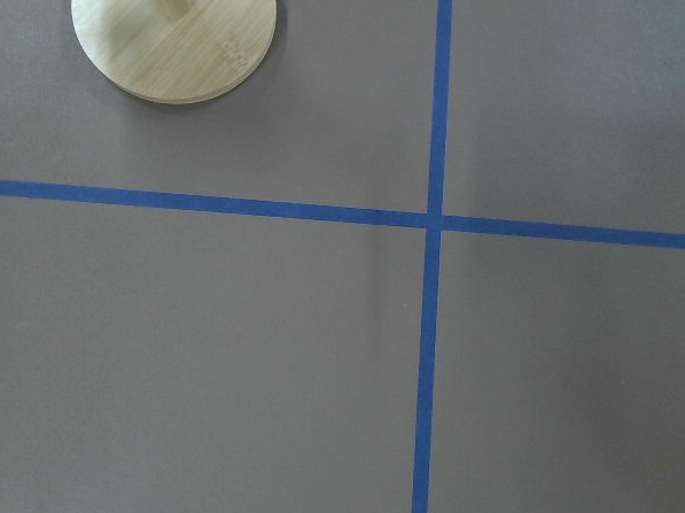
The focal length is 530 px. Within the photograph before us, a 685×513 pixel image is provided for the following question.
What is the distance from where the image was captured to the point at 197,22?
0.34 meters

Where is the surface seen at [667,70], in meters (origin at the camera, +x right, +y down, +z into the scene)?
(0.226, -0.129, 0.371)

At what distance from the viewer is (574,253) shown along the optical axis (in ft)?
1.16

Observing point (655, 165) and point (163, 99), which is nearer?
point (163, 99)

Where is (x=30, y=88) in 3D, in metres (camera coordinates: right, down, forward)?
(-0.198, -0.106, 0.340)

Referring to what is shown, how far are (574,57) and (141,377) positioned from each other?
0.35 metres

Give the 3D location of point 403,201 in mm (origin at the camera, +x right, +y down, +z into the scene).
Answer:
(40, -36, 349)

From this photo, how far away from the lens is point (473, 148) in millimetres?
356

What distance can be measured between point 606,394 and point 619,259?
0.09 meters

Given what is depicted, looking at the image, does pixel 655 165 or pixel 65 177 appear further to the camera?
pixel 655 165

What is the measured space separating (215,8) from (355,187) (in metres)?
0.14

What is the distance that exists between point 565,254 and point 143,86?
29.1 centimetres

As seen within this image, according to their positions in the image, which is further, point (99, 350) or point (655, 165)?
point (655, 165)

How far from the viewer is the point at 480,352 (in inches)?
13.52

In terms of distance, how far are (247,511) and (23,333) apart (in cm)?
17.5

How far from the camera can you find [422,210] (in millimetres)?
350

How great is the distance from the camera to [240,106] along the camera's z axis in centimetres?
34.8

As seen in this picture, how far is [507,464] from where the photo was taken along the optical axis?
338mm

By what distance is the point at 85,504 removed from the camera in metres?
0.32

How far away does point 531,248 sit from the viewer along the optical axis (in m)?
0.35

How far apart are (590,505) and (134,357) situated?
0.996 ft
